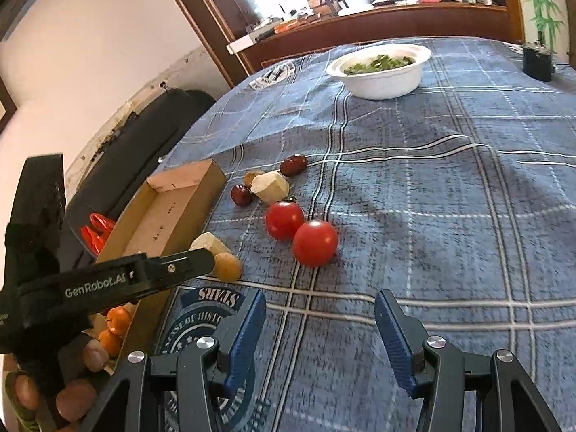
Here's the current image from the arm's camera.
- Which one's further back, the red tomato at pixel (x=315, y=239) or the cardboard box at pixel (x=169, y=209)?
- The cardboard box is the farther one.
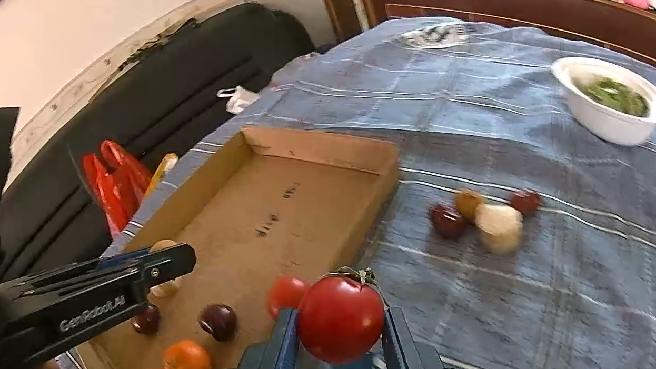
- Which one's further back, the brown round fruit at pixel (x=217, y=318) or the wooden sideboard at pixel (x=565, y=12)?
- The wooden sideboard is the farther one.
